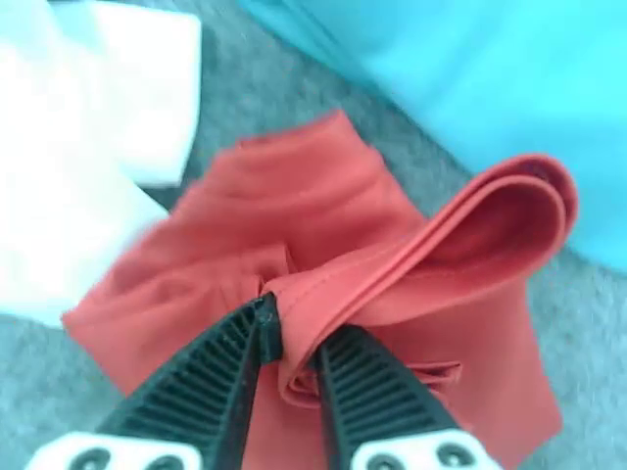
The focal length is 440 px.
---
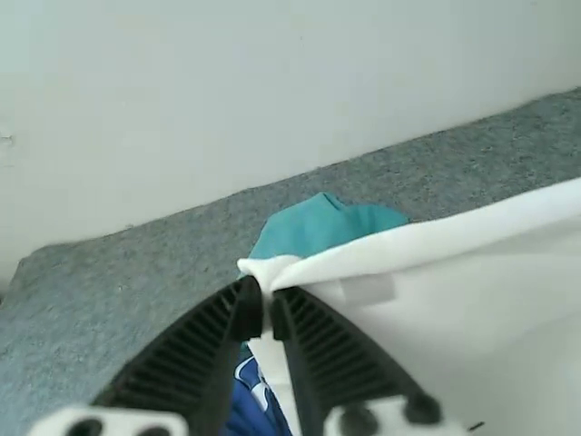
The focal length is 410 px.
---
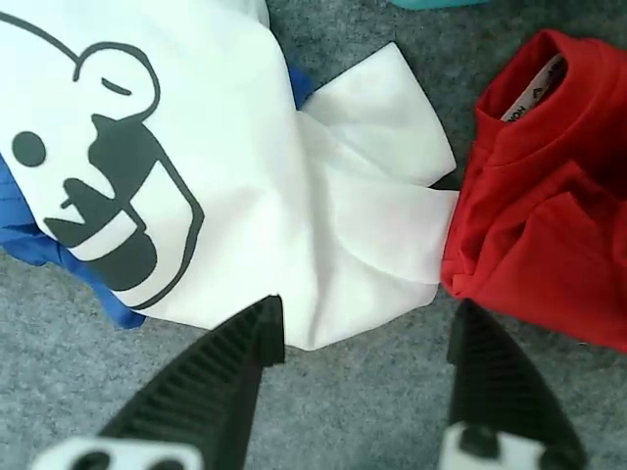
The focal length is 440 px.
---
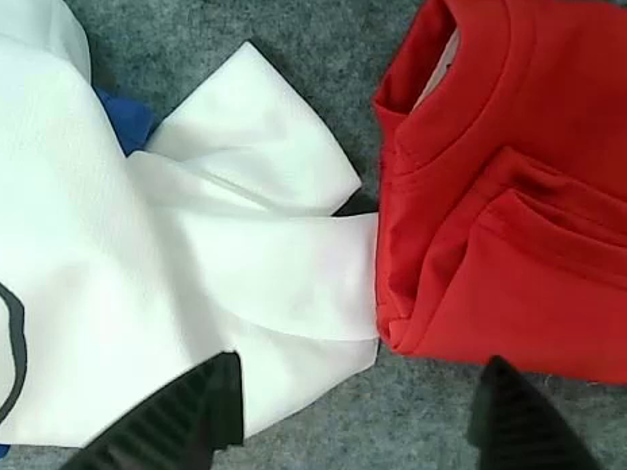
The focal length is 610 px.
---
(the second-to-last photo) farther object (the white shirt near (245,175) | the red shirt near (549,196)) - The red shirt
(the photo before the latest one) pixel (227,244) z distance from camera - 6.8in
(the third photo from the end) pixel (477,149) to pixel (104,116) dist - 18.1in
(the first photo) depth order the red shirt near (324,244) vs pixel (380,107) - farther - Pixel (380,107)
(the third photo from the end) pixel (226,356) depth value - 3.9in
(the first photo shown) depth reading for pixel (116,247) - 6.3in
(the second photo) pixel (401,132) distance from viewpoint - 21.9in
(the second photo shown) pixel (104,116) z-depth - 19.7in
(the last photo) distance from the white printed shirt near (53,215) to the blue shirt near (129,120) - 1.8in
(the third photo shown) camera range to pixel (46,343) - 9.5in
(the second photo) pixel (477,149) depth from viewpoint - 20.2in
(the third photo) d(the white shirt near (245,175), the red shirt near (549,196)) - 5.3in
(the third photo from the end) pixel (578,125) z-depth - 19.2in
